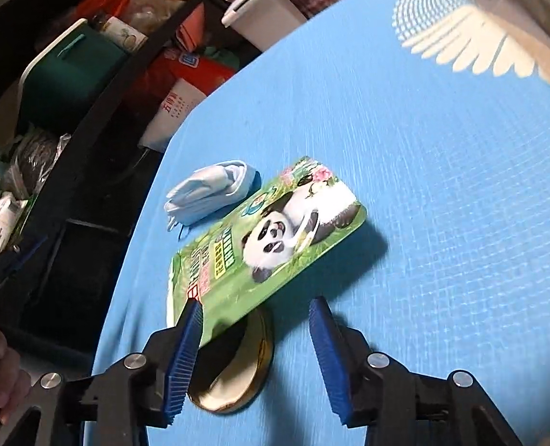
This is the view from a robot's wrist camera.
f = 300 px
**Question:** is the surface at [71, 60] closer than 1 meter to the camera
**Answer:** Yep.

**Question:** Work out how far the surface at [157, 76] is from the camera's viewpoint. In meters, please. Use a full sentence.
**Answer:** The z-distance from the camera to the surface at [157, 76] is 0.654 meters.

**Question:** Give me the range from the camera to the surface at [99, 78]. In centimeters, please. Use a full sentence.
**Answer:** In this image, the depth of the surface at [99, 78] is roughly 45.7 centimeters.

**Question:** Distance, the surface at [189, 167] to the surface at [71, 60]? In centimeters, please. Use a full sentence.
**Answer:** The distance separating the surface at [189, 167] and the surface at [71, 60] is roughly 38.8 centimeters.

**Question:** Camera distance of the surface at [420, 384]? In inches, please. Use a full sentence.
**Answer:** The surface at [420, 384] is at a depth of 2.7 inches.

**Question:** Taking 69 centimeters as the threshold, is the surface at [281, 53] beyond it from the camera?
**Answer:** Nope.

